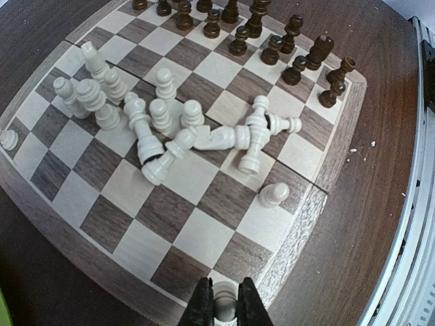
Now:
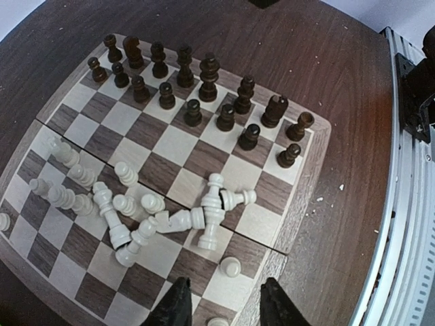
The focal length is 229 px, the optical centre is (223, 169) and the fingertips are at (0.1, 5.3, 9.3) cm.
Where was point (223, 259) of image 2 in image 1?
[263, 188]
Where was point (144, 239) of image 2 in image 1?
[180, 150]
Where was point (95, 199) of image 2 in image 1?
[126, 109]
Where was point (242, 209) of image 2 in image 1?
[286, 138]
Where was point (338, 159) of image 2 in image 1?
[370, 117]
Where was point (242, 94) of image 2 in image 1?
[290, 31]
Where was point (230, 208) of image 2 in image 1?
[276, 131]
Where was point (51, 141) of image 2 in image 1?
[88, 45]
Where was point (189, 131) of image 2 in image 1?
[233, 59]
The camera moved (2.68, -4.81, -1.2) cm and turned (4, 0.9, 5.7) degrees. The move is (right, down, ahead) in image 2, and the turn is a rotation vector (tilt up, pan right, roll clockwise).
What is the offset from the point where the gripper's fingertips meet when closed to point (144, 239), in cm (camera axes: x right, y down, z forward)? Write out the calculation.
Match in image 1: (180, 150)
Lens distortion: too large to triangulate
Estimated depth ≈ 14.9 cm
Right of the camera ≈ -5.6 cm
Down from the camera ≈ 4.9 cm
From the fingertips = (right, down, depth) − fingertips = (-5.6, 4.9, 14.9) − (0.1, 5.3, 9.3) = (-5.7, -0.4, 5.6) cm
Between the fingers? no
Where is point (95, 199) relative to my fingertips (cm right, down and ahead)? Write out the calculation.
Match in image 1: (126, 109)
Lens distortion: too large to triangulate
Estimated depth ≈ 15.7 cm
Right of the camera ≈ -9.9 cm
Down from the camera ≈ 2.3 cm
From the fingertips = (right, down, depth) − fingertips = (-9.9, 2.3, 15.7) − (0.1, 5.3, 9.3) = (-10.0, -3.0, 6.4) cm
Between the fingers? no
